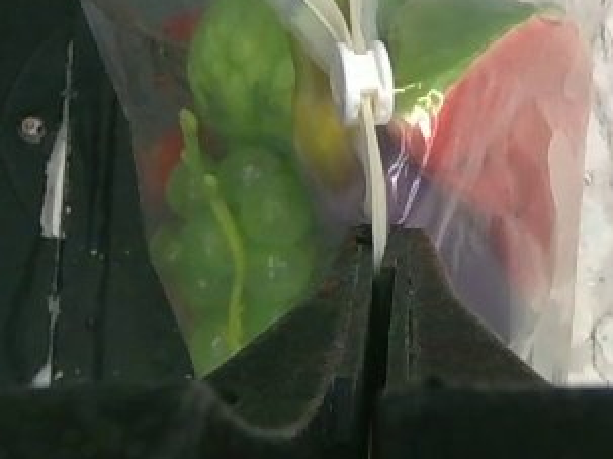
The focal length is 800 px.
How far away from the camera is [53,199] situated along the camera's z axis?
375 mm

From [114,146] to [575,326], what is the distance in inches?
8.99

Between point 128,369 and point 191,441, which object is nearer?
point 191,441

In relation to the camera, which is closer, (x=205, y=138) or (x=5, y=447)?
(x=5, y=447)

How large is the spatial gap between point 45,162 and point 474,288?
25.2 cm

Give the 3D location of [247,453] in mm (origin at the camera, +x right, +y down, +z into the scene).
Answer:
(-3, 12, 45)

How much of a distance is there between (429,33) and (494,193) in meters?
0.042

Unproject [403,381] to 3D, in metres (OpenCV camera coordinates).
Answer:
(0.010, 0.015, 0.079)

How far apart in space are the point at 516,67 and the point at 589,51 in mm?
216

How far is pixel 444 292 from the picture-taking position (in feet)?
0.352

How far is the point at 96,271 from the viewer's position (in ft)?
1.217

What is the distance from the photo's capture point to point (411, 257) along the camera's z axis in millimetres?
123

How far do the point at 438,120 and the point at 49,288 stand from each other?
0.253 meters

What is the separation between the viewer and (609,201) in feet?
1.206

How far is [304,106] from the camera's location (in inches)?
6.77

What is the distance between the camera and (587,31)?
0.378 metres

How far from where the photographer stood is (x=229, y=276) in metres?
0.205

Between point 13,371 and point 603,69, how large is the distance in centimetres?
30.5

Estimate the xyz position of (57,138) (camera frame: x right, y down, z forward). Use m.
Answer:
(-0.112, -0.042, 0.378)

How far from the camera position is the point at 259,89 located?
19.8 cm

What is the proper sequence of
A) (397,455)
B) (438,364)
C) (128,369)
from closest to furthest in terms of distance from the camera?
(397,455), (438,364), (128,369)

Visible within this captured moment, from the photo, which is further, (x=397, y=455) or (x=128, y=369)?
(x=128, y=369)

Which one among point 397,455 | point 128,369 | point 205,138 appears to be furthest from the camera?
point 128,369
